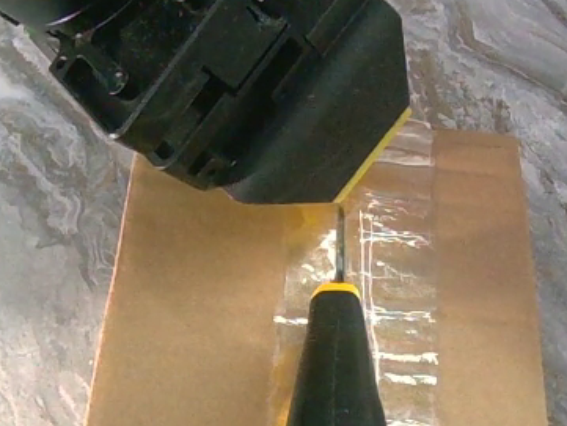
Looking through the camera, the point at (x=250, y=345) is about 177 mm away.
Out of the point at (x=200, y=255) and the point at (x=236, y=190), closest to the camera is the point at (x=236, y=190).
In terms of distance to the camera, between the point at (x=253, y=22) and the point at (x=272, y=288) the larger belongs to the point at (x=272, y=288).
